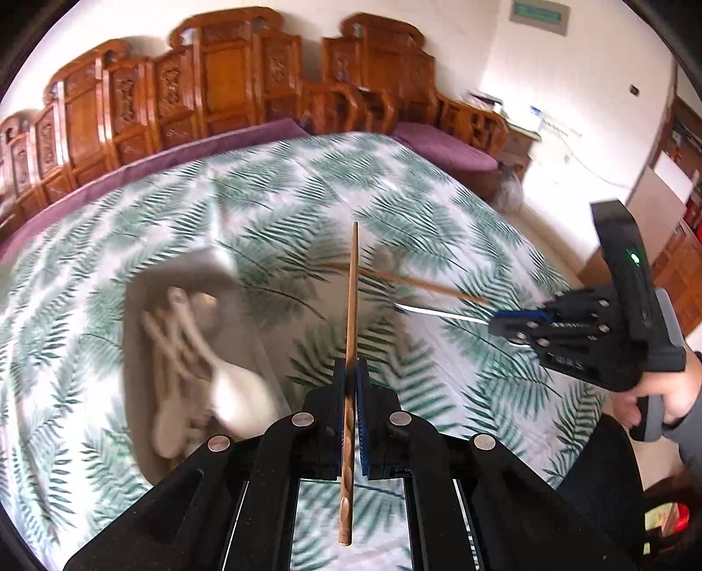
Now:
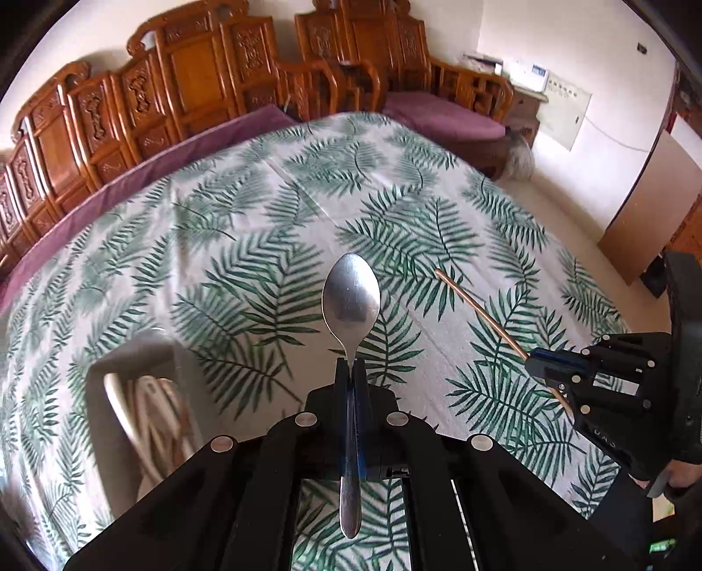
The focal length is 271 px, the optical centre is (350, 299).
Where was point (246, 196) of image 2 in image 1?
[279, 181]
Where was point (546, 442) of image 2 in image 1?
[525, 378]
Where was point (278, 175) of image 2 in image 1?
[305, 170]
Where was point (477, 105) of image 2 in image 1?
[474, 139]
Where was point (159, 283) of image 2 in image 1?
[199, 233]
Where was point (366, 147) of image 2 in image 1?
[377, 160]
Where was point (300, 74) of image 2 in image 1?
[320, 93]
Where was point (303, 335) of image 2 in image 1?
[328, 275]
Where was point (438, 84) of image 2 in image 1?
[440, 118]
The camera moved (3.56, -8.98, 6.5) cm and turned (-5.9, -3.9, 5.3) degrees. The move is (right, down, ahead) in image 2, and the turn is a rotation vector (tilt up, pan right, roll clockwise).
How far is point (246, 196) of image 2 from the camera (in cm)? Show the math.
In image 1: (279, 181)
Lens distortion: too large to triangulate
Depth by eye ~ 36.1 cm
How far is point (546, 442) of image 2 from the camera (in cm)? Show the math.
In image 1: (525, 378)
Lens distortion: too large to triangulate
Depth by eye ~ 17.8 cm
